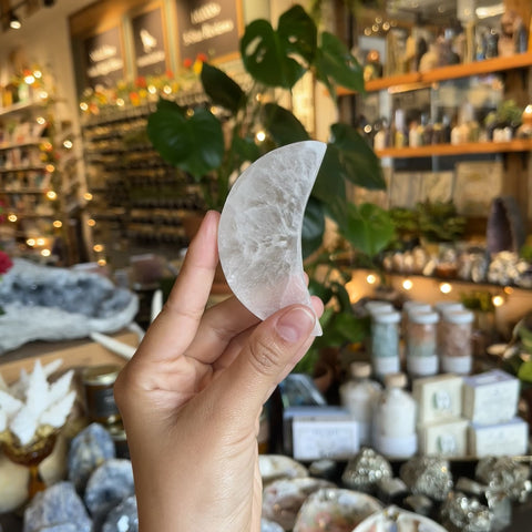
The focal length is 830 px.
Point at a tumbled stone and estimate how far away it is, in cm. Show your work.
Location: (89, 453)
Opposite edges: (73, 483), (102, 426)
Size in the image = √((102 - 73)² + (483 - 426)²) = 64 px
True size ≈ 7.5 cm
Depth = focal length × true size / size in the image = 830 × 7.5 / 64 = 97.3 cm
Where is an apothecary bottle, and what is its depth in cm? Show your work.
Location: (360, 398)
Opposite edges: (358, 362), (364, 444)
Size in the image = √((364 - 358)² + (444 - 362)²) = 82 px
True size ≈ 10.8 cm
Depth = focal length × true size / size in the image = 830 × 10.8 / 82 = 109.3 cm
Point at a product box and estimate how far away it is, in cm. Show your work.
Location: (319, 432)
Opposite edges: (283, 429), (358, 436)
Size in the image = √((358 - 283)² + (436 - 429)²) = 75 px
True size ≈ 9.5 cm
Depth = focal length × true size / size in the image = 830 × 9.5 / 75 = 105.1 cm
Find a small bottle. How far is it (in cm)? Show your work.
Location: (395, 419)
Opposite edges: (395, 374), (396, 457)
Size in the image = √((396 - 395)² + (457 - 374)²) = 83 px
True size ≈ 10.4 cm
Depth = focal length × true size / size in the image = 830 × 10.4 / 83 = 104.0 cm
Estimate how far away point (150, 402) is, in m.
0.730
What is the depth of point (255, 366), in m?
0.691
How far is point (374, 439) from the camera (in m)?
1.068
